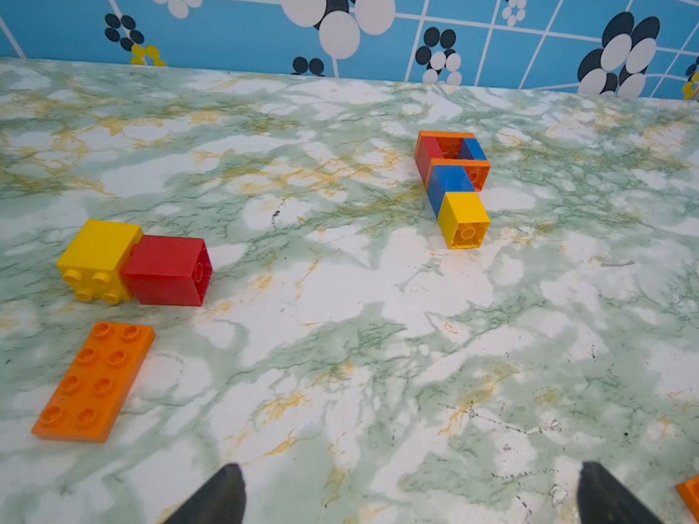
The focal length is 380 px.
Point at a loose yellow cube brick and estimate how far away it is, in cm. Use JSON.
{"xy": [100, 257], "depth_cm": 24.1}
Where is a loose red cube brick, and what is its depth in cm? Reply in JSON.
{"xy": [167, 271], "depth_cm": 24.5}
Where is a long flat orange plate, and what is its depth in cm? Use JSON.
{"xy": [95, 381], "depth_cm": 21.1}
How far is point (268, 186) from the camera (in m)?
0.358
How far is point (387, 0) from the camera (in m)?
0.515
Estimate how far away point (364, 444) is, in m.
0.228
